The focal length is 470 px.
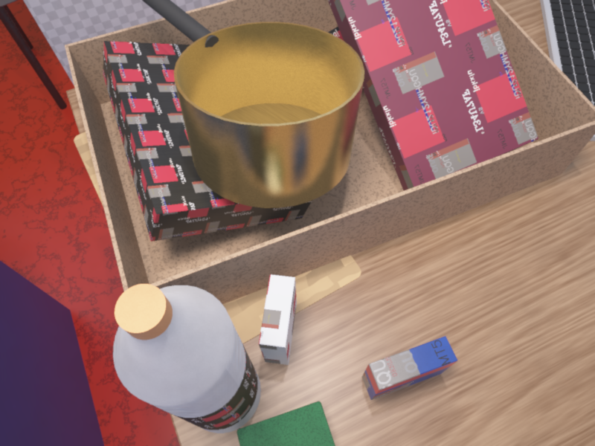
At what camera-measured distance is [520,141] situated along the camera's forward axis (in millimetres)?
625

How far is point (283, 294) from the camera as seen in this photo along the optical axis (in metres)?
0.515

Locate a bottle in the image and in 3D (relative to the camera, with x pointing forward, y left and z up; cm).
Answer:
[184, 356], at (30.9, 7.3, -8.7)

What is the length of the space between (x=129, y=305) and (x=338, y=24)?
51.0cm

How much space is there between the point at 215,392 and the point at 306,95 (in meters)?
0.409

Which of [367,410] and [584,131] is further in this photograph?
[584,131]

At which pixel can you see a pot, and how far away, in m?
[266,93], 0.635 m

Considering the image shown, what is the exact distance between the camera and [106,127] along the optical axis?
74.3 centimetres

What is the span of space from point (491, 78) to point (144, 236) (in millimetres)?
507

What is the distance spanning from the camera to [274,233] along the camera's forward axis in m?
0.648

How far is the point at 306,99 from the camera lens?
2.071ft

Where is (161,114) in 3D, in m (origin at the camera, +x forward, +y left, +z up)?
(0.605, 0.173, 0.139)

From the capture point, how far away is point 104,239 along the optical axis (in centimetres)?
150.2

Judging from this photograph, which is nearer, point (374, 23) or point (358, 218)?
point (358, 218)

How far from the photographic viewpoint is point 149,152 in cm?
56.3

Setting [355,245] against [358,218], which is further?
[355,245]

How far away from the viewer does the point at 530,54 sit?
658 millimetres

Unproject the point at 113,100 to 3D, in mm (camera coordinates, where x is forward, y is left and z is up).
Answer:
(646, 251, 167)

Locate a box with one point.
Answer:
(408, 367)

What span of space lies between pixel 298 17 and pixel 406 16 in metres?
0.230
